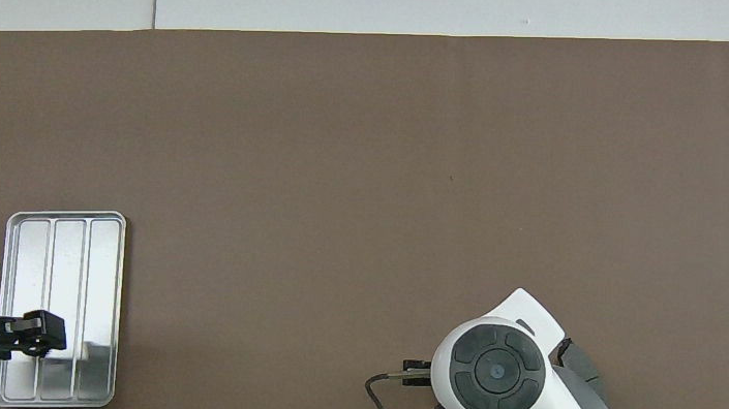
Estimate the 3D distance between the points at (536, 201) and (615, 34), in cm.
25.4
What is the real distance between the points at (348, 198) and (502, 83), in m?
0.251
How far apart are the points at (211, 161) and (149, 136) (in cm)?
8.5
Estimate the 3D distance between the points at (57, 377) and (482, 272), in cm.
53.0
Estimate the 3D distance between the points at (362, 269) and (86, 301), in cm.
33.9
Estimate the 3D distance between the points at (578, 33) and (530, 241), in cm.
28.8
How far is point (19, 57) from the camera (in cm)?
92.8
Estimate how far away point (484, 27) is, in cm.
93.5
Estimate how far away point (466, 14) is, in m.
0.936
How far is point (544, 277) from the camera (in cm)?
88.7
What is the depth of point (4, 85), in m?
0.925
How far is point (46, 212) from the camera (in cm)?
89.0
